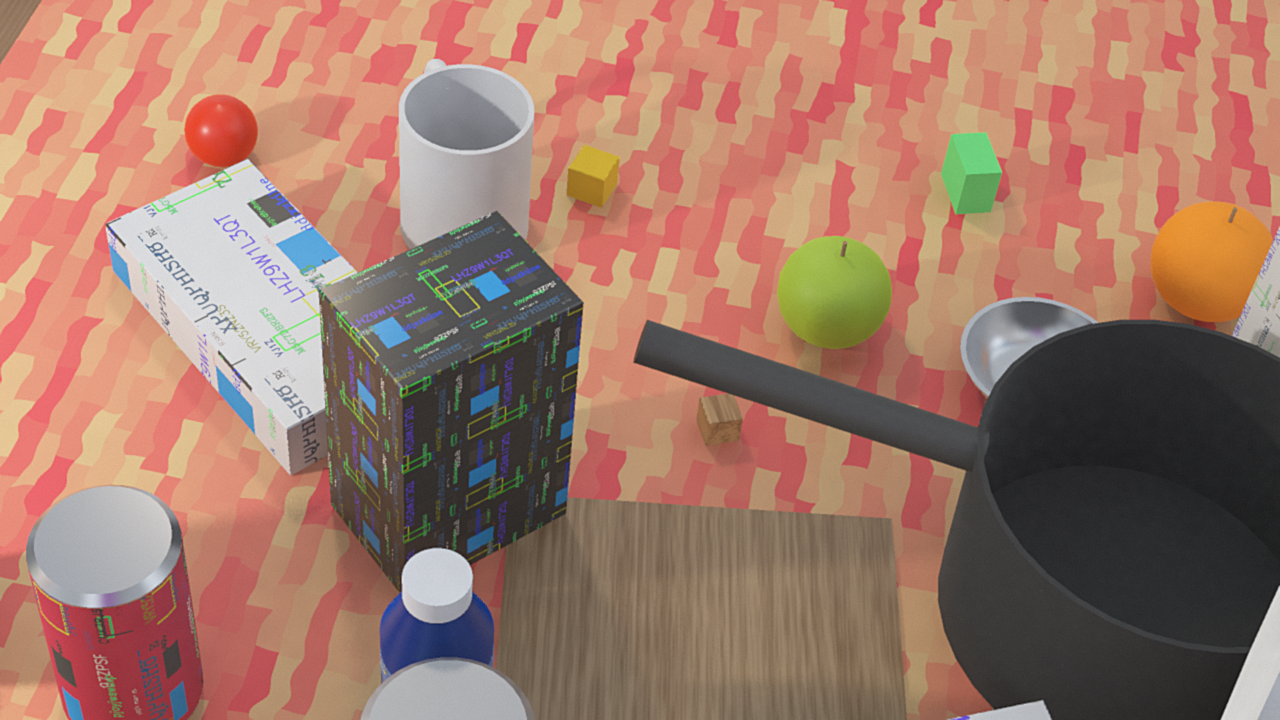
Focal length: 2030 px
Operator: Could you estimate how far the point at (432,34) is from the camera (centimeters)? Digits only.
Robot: 130.7
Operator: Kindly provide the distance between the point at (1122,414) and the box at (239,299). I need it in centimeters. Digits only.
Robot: 47.4
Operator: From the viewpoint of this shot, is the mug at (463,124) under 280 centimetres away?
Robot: Yes.
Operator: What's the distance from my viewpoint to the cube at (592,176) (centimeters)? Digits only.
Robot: 119.8
